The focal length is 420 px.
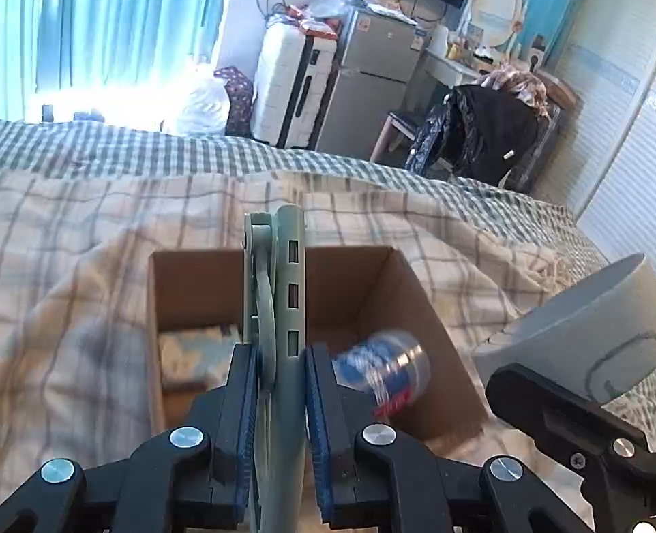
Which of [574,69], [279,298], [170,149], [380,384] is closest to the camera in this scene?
[279,298]

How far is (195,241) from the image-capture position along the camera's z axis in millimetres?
427

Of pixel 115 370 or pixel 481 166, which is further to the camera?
pixel 481 166

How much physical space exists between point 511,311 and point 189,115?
1.434 metres

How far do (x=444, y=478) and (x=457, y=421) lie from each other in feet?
0.813

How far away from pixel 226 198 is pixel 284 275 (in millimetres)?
383

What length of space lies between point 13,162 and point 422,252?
0.542m

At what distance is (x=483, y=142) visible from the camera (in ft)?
4.523

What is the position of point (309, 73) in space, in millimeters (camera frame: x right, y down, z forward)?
(-66, -872, 1767)

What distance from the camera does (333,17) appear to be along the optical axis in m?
1.776

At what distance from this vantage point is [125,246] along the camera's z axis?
372 millimetres

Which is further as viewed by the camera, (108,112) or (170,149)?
(108,112)

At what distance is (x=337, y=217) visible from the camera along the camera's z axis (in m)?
0.534

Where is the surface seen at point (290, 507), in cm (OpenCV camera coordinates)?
(-0.9, 7.1, 10.9)

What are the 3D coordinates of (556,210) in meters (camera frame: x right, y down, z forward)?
(0.523, -0.121, 0.849)

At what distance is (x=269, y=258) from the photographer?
12.1 centimetres

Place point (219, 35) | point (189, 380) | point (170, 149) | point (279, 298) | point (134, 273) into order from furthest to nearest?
point (219, 35)
point (170, 149)
point (134, 273)
point (189, 380)
point (279, 298)

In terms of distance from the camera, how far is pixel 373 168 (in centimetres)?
66.8

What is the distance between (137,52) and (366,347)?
2.226 m

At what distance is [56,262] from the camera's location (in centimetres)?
34.6

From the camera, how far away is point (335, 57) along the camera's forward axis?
1822mm

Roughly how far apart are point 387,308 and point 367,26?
1.753 metres
